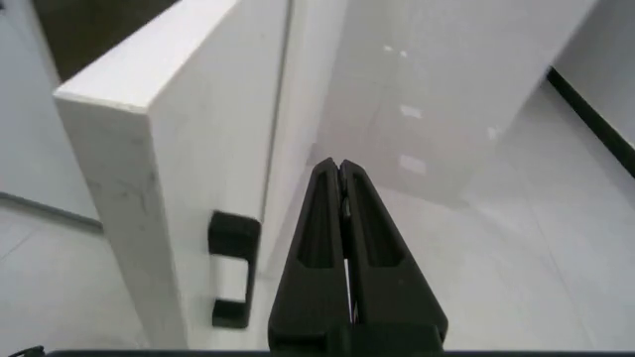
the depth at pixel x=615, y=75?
167 centimetres.
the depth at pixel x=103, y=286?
75 centimetres.
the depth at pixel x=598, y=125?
168 centimetres.
